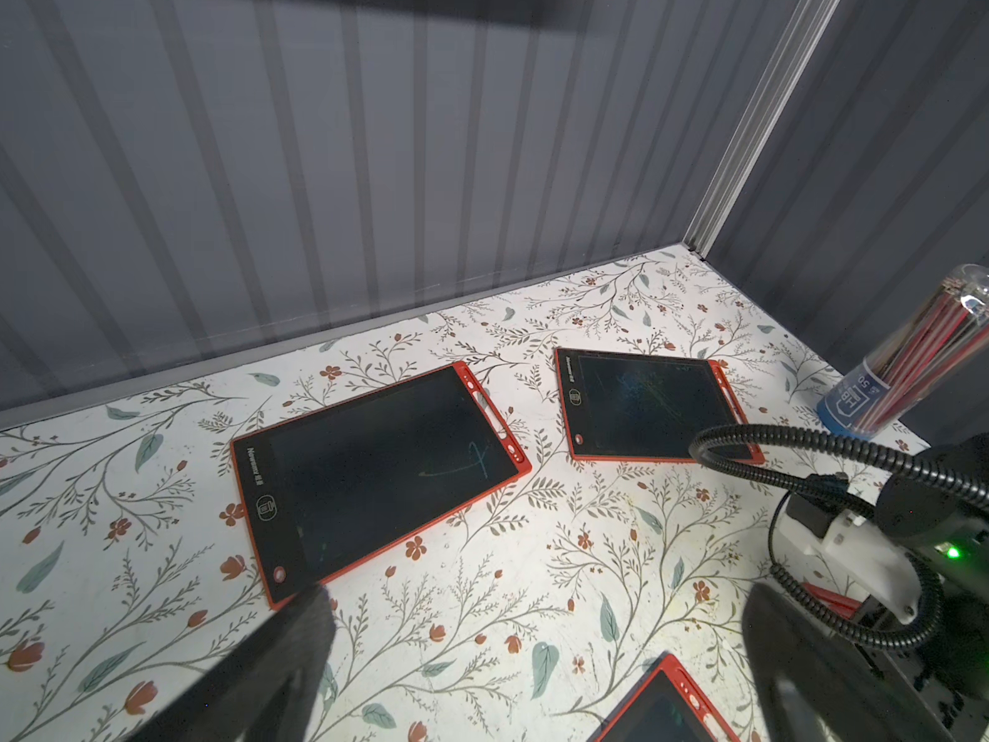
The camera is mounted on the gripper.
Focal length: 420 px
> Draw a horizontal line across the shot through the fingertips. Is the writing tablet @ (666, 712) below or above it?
below
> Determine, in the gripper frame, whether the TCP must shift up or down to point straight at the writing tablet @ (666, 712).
down
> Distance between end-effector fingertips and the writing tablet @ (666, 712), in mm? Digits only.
285
